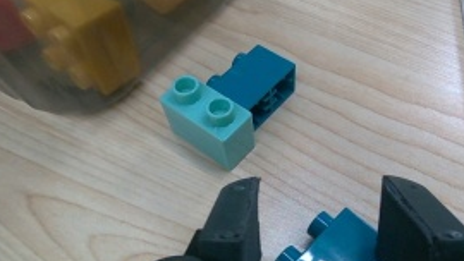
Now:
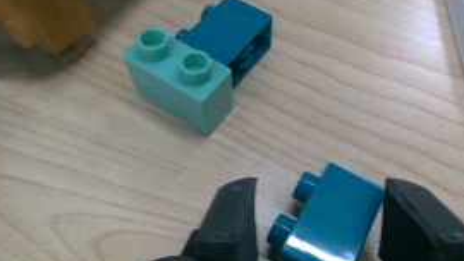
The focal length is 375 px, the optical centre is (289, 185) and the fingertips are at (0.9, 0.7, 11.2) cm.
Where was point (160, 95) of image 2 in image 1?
[189, 133]
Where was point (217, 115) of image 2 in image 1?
[239, 153]
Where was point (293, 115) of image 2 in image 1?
[309, 155]
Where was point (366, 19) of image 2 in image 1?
[388, 66]
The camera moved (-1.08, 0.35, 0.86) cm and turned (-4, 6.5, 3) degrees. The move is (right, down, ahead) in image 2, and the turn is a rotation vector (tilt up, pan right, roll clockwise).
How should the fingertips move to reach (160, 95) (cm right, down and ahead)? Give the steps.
In image 1: (189, 133)
Lens distortion: small
With the camera's turn undone = (189, 133) rotated by (4, -6.5, -3) degrees = (137, 110)
Parallax in x = 137 - 160 = -23 px
Pixels from centre = 137 - 289 = -152 px
Depth = (focal length · move right - pixels from centre · move ahead) / parallax = (375 · (-1.08) - (-152) · 0.86) / (-23) = (-405 - (-130.72)) / (-23) = -274.28 / (-23) = 11.9 cm
Right of the camera = (x - centre x) · depth / focal length = (160 - 289) · 11.9 / 375 = -4.1 cm
Down from the camera = (y - centre y) · depth / focal length = (95 - 185) · 11.9 / 375 = -2.9 cm
From the fingertips = (right, down, depth) - fingertips = (-4.1, -2.9, 11.9) - (0.9, 0.7, 11.2) = (-5.0, -3.6, 0.7) cm
Between the fingers? no
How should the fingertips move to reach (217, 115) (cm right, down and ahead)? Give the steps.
In image 1: (239, 153)
Lens distortion: small
With the camera's turn undone = (239, 153) rotated by (4, -6.5, -3) degrees = (192, 129)
Parallax in x = 192 - 217 = -25 px
Pixels from centre = 192 - 289 = -97 px
Depth = (focal length · move right - pixels from centre · move ahead) / parallax = (375 · (-1.08) - (-97) · 0.86) / (-25) = (-405 - (-83.42)) / (-25) = -321.58 / (-25) = 12.9 cm
Right of the camera = (x - centre x) · depth / focal length = (217 - 289) · 12.9 / 375 = -2.5 cm
Down from the camera = (y - centre y) · depth / focal length = (115 - 185) · 12.9 / 375 = -2.4 cm
From the fingertips = (right, down, depth) - fingertips = (-2.5, -2.4, 12.9) - (0.9, 0.7, 11.2) = (-3.4, -3.1, 1.7) cm
Between the fingers? no
